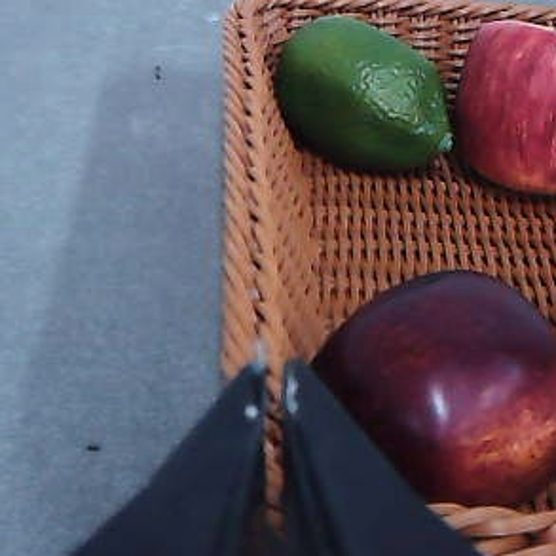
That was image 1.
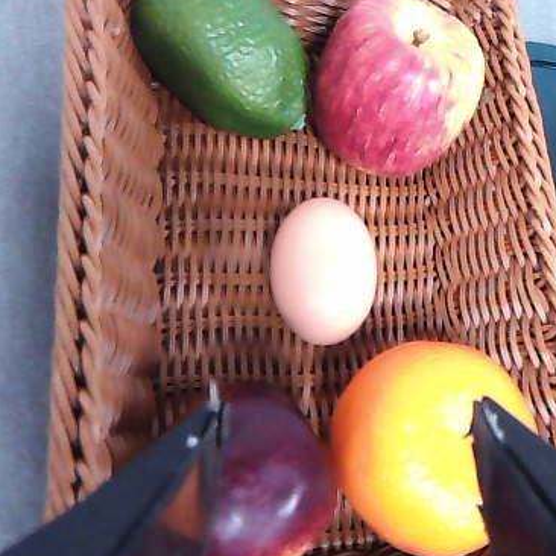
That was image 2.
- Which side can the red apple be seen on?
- Right
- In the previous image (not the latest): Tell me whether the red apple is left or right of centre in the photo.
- Right
